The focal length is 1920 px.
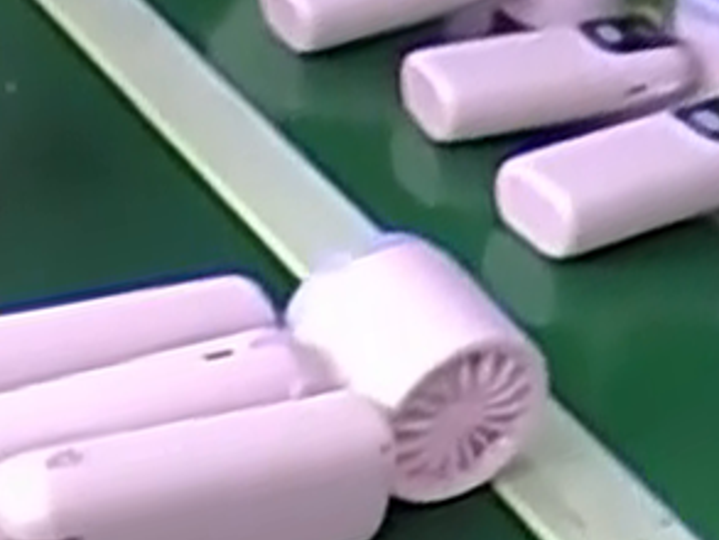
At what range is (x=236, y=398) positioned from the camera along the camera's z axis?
1.589ft

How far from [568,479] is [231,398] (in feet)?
0.336

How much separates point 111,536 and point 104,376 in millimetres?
49

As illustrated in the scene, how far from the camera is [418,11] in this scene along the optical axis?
0.807m

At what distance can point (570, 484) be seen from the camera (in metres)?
0.525

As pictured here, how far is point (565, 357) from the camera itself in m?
0.686

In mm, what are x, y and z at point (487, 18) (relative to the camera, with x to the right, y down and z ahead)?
(53, -105, 822)

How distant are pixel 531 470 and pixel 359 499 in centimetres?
7.0

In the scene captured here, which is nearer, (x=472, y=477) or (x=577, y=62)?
(x=472, y=477)

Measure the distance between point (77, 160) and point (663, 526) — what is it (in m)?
0.267

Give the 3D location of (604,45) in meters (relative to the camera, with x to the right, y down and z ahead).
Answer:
(0.092, -0.085, 0.741)

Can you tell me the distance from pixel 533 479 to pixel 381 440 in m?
0.062

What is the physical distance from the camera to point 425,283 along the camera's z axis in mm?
512

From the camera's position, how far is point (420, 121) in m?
0.731

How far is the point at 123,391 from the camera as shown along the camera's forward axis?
1.557 ft

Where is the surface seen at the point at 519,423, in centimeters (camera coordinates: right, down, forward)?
(4.3, 4.2, 52.6)

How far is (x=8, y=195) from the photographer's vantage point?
65.1 centimetres

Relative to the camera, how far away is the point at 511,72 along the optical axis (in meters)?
0.731

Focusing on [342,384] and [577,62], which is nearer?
[342,384]

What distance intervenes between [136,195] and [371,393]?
0.216 m
